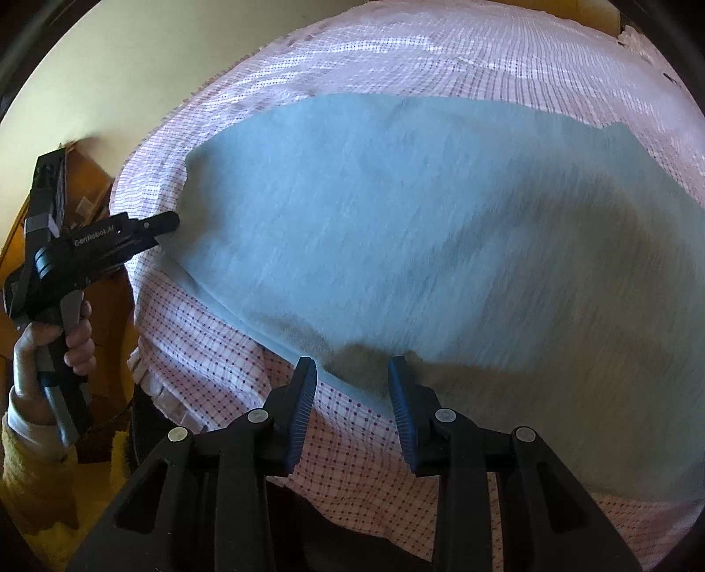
What distance is the pants at (419,211) from the camera at (cm)? Say it as you would aloud. thirteen centimetres
Compare the depth of point (165,323) and point (300,239). Which is farther? point (165,323)
Please tell me the depth of point (573,234) as seen from the camera. Use cm. Say it as you would aloud. ten centimetres
